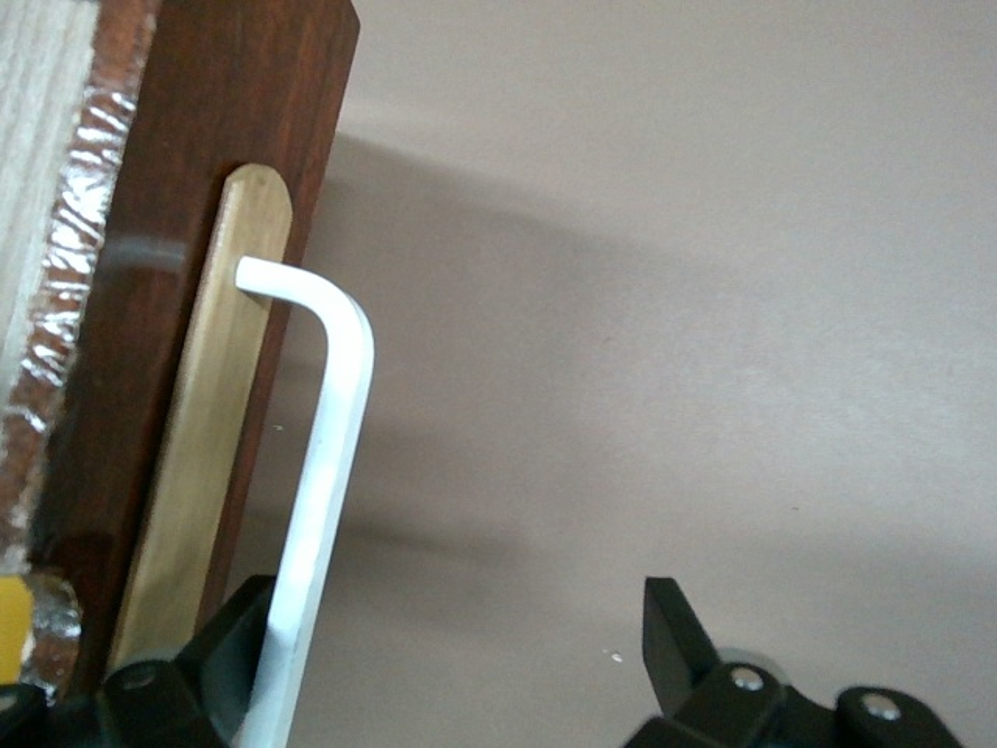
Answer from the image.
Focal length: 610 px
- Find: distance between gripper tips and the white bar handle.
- ~6.7 cm
